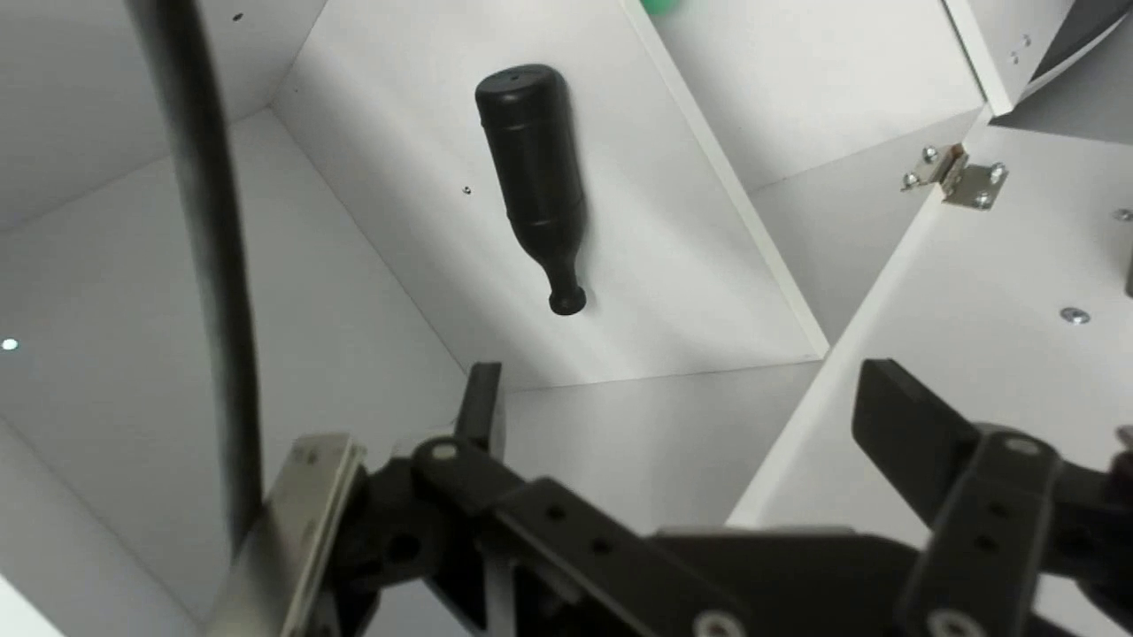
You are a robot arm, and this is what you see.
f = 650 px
Input: would the black bottle be more than 65mm across
Write 1 for yes and 0 for no.
Output: 0
Input: Give me the range from the camera to the black bottle.
Output: 249mm
